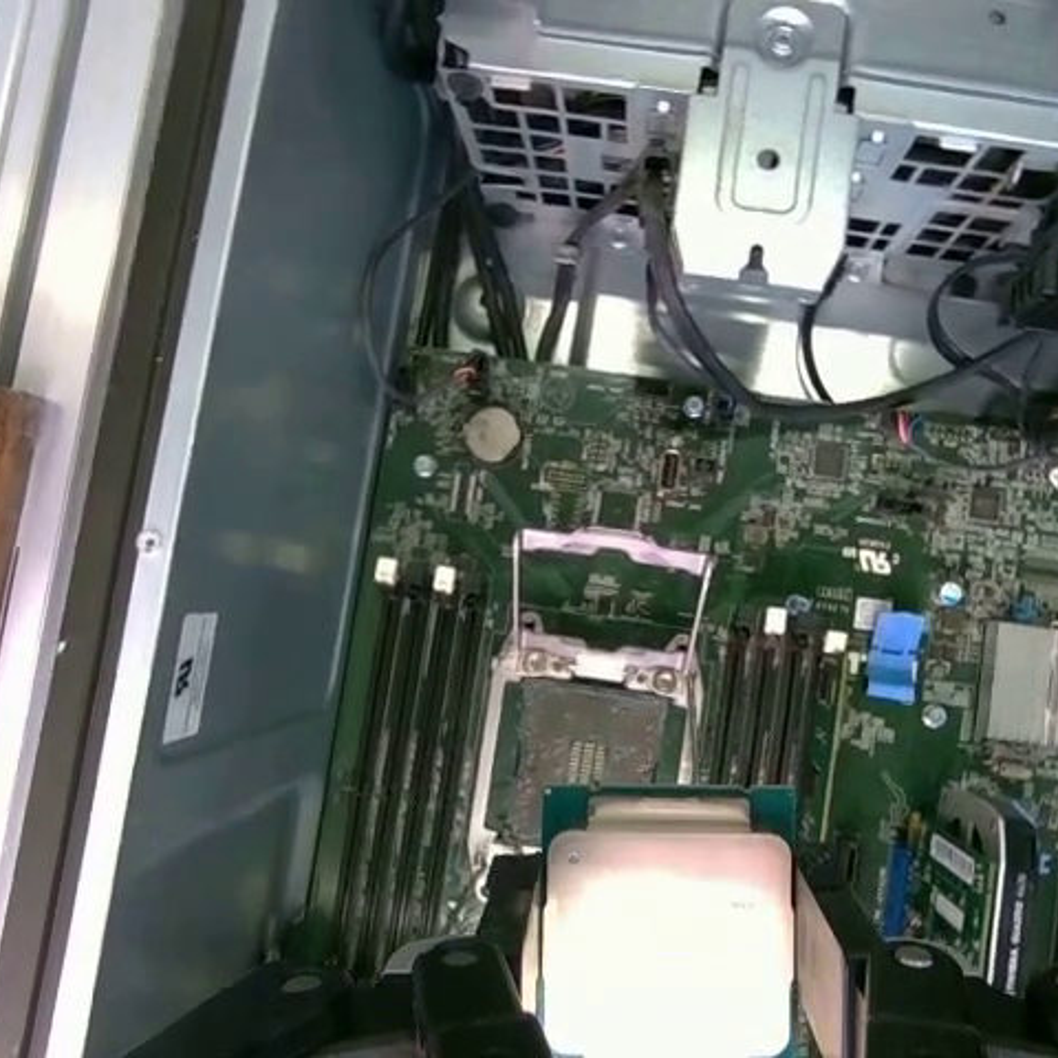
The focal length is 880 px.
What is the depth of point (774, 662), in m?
0.308
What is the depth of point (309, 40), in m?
0.203
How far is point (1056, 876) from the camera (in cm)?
30.5
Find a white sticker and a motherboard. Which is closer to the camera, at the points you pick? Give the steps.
White sticker: pixel (197, 629), depth ≈ 20.3 cm
Motherboard: pixel (629, 583), depth ≈ 31.6 cm
Depths: 20.3 < 31.6
Closer: white sticker
